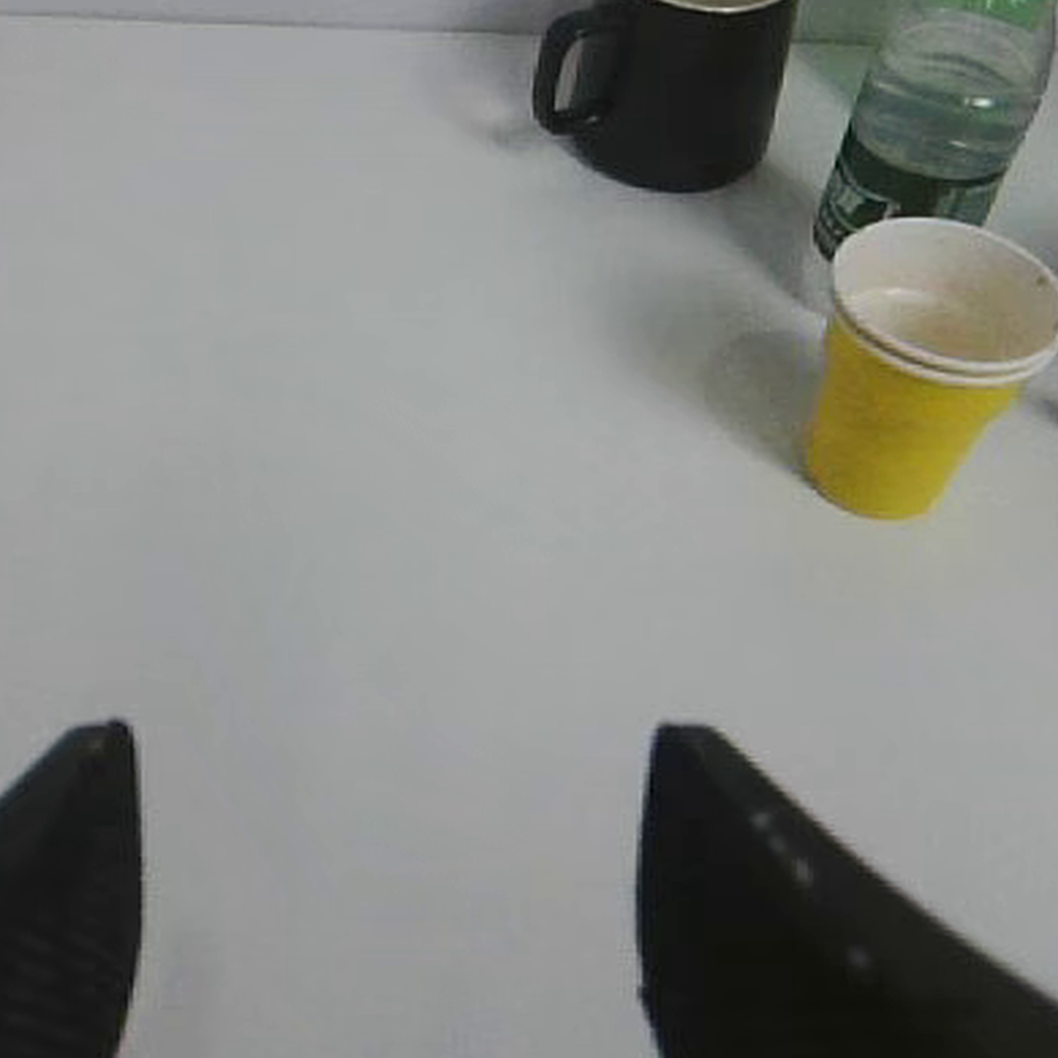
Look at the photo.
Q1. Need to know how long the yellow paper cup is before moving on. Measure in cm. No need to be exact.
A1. 10

